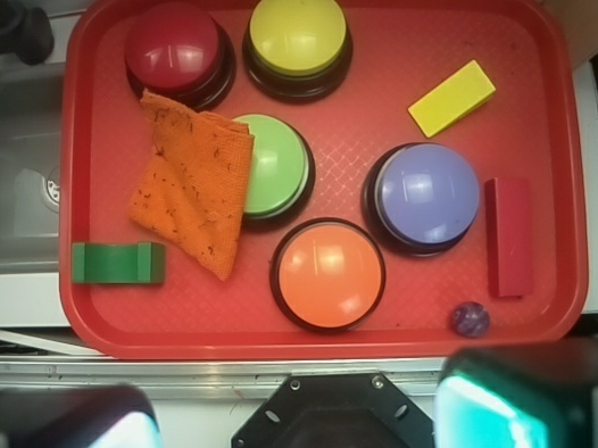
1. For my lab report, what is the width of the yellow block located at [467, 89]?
1.2 inches
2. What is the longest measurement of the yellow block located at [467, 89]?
2.4 inches
